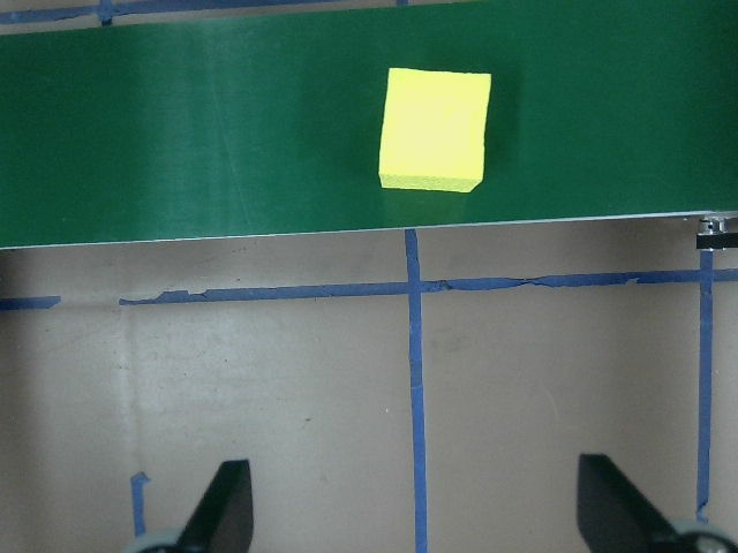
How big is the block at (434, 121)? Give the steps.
Physical span ≈ 7.3 cm
Edge pixels: (430, 189), (438, 72)
Span in pixels = √((438 − 430)² + (189 − 72)²) = 117 px
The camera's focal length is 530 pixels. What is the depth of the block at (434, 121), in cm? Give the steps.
Depth = focal length × physical span / span in pixels = 530 × 7.3 / 117 = 33.1 cm
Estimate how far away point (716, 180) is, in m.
0.363
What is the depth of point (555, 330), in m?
0.454
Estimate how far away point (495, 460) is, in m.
0.464
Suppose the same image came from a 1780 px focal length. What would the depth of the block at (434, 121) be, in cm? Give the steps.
Depth = focal length × physical span / span in pixels = 1780 × 7.3 / 117 = 111.1 cm
